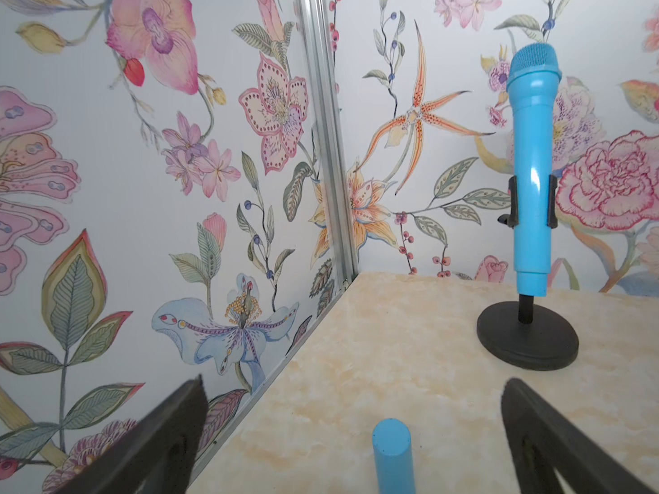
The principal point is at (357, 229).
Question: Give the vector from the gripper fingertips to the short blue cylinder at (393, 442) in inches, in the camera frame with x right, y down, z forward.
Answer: (1.1, 3.9, 5.1)

